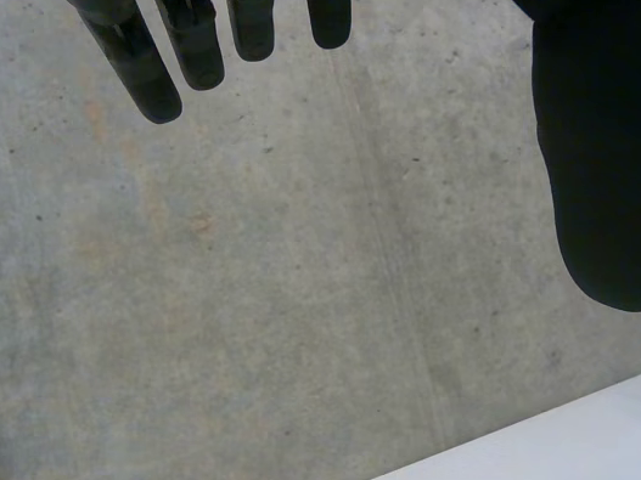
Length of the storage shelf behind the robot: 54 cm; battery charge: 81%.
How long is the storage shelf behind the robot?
54 cm
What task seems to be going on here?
No clear task; the hand is empty
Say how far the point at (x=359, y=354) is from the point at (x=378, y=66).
429mm
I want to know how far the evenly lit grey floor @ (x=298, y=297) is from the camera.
679mm
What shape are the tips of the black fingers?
The fingertips are rounded.
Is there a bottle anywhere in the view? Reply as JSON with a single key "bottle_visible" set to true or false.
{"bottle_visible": false}
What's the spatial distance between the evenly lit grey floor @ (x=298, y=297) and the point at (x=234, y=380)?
142mm
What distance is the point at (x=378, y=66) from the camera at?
710mm
